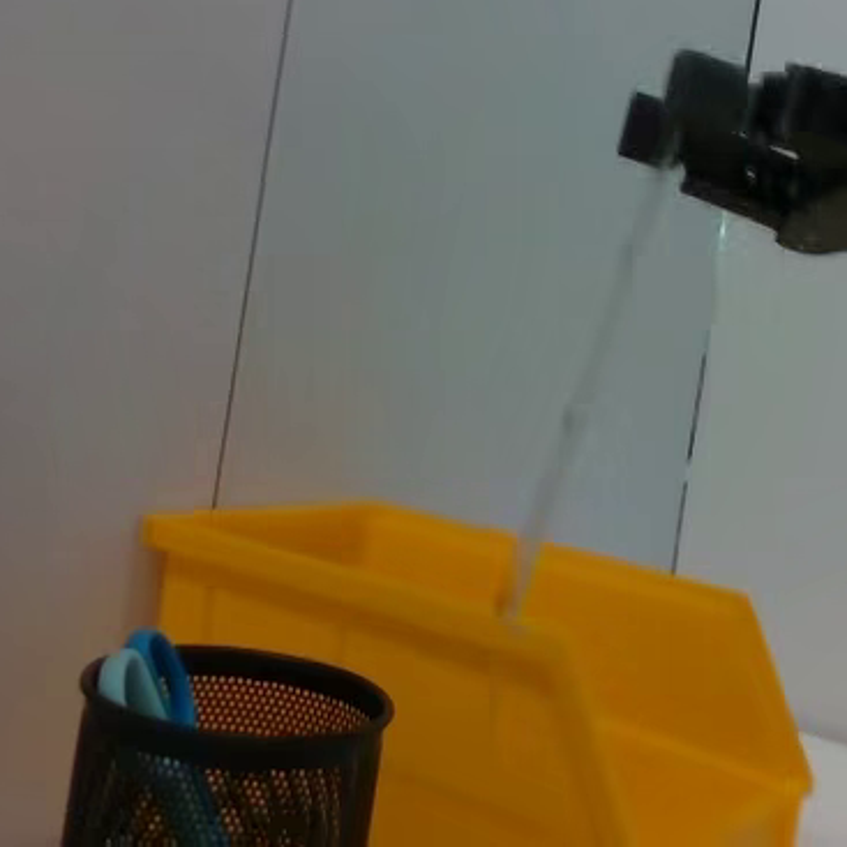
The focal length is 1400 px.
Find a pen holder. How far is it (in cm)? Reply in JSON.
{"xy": [282, 753], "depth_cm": 33.5}
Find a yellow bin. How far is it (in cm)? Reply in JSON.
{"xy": [518, 765], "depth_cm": 42.6}
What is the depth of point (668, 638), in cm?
53.9
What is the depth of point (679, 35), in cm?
82.4
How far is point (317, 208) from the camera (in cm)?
58.5
